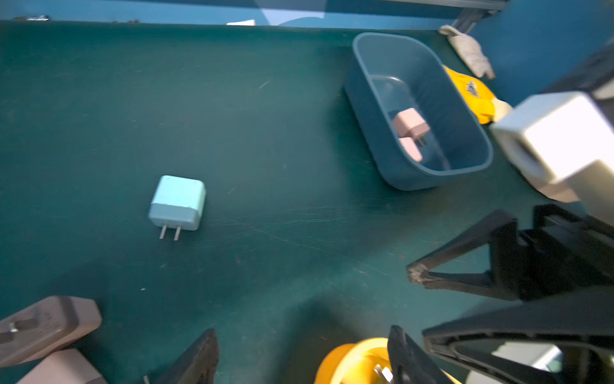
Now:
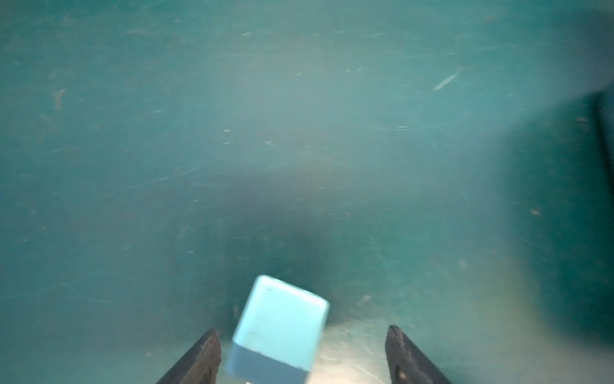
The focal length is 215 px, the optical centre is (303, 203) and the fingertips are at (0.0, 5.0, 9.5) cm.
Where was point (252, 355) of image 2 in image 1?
[162, 206]
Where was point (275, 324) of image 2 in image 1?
[172, 190]
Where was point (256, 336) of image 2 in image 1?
[163, 197]
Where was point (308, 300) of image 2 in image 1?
[189, 178]
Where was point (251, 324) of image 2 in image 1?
[159, 191]
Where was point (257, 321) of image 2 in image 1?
[163, 191]
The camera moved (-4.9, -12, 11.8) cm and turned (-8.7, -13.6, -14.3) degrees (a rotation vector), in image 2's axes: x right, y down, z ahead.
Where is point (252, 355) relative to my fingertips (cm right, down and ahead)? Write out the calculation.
Same point in image 1: (162, 206)
Lens distortion: small
Corrected for the turn = (162, 206) rotated by (8.7, 13.6, 14.3) degrees = (231, 149)
Disparity in y = 149 - 355 = -206 px
Pixels from centre = 149 - 203 = -54 px
Depth = (focal length * move down - pixels from centre * move ahead) / disparity = (215 * (-12) - (-54) * 11.8) / (-206) = (-2580 - (-637.2)) / (-206) = -1942.8 / (-206) = 9.4 cm
Right of the camera ≈ -2.3 cm
Down from the camera ≈ 6.2 cm
Offset = (right, down, depth) - fingertips = (-2.3, 6.2, 9.4) - (0.0, 5.0, 9.5) = (-2.3, 1.2, -0.1) cm
If I closed now, would that point be between the fingertips? maybe
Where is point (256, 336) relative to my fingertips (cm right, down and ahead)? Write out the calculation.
Same point in image 1: (163, 197)
Lens distortion: small
Corrected for the turn = (163, 197) rotated by (8.7, 13.6, 14.3) degrees = (233, 141)
Disparity in y = 141 - 336 = -195 px
Pixels from centre = 141 - 203 = -62 px
Depth = (focal length * move down - pixels from centre * move ahead) / disparity = (215 * (-12) - (-62) * 11.8) / (-195) = (-2580 - (-731.6)) / (-195) = -1848.4 / (-195) = 9.5 cm
Right of the camera ≈ -2.1 cm
Down from the camera ≈ 5.5 cm
Offset = (right, down, depth) - fingertips = (-2.1, 5.5, 9.5) - (0.0, 5.0, 9.5) = (-2.1, 0.5, 0.0) cm
If I closed now, would that point be between the fingertips? maybe
